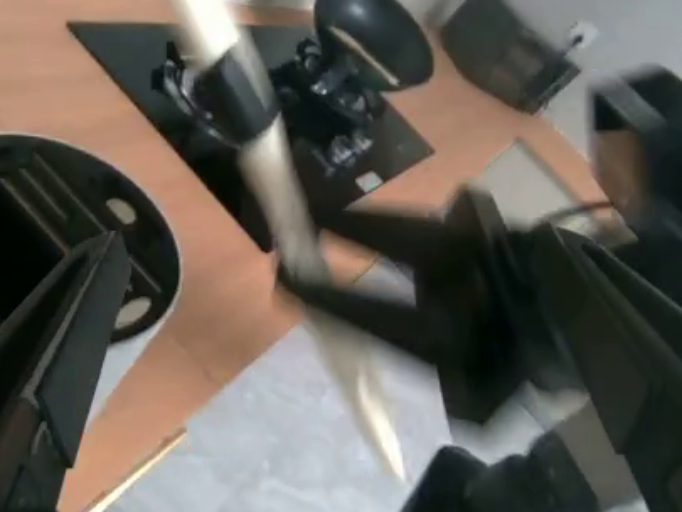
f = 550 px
[request] Estimate the camera's range to the black cooktop located at (135, 63).
[reply] 0.78 meters
[request] For this image, determine the depth of the spot at (511, 133).
[reply] 1.64 meters
[request] Could you estimate how far the spot at (487, 34) is from the camera?
[reply] 1.63 meters
[request] The black cooktop located at (135, 63) is how far from the spot at (214, 157)?
[reply] 0.19 meters
[request] camera to the spot at (640, 2) distance pls
[reply] 1.76 meters
